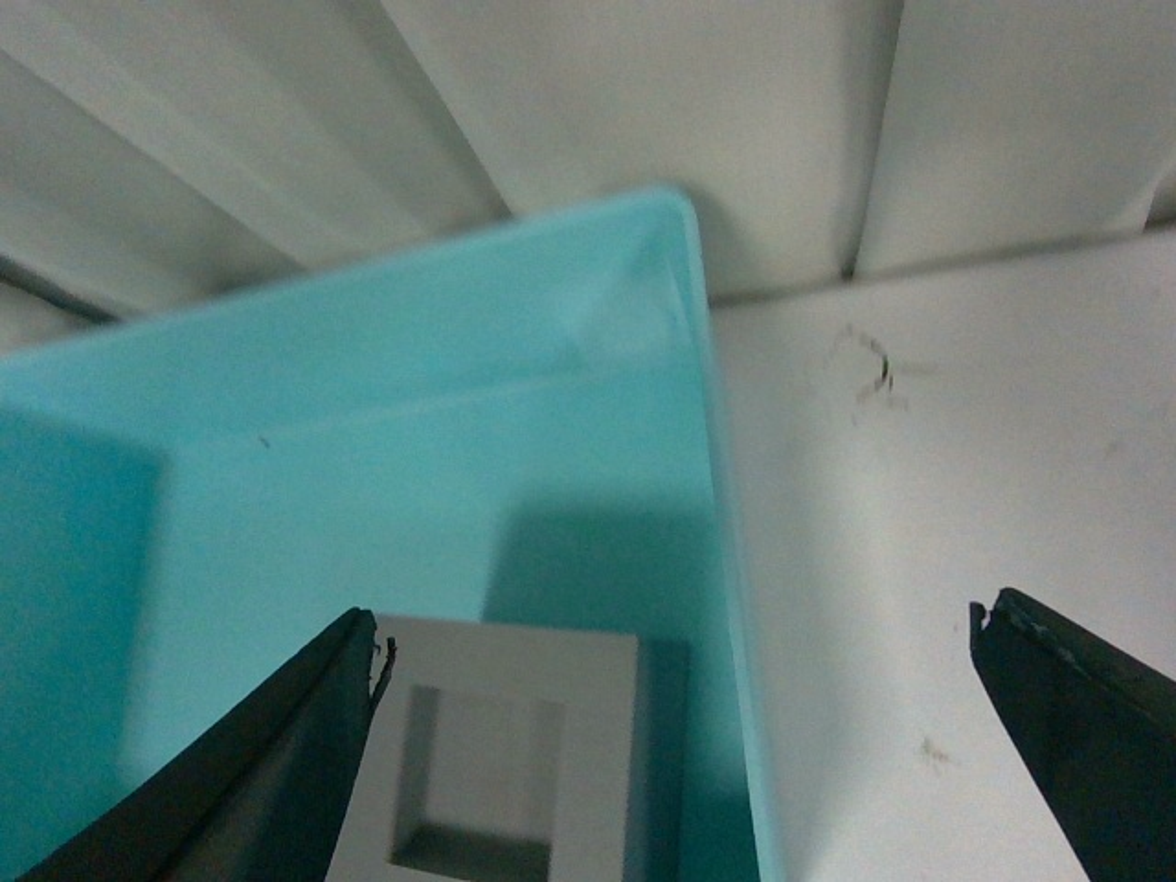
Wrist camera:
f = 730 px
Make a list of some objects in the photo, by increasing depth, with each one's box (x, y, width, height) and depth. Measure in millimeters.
gray square block: [327, 616, 358, 266]; 221 mm
teal plastic bin: [0, 191, 757, 689]; 330 mm

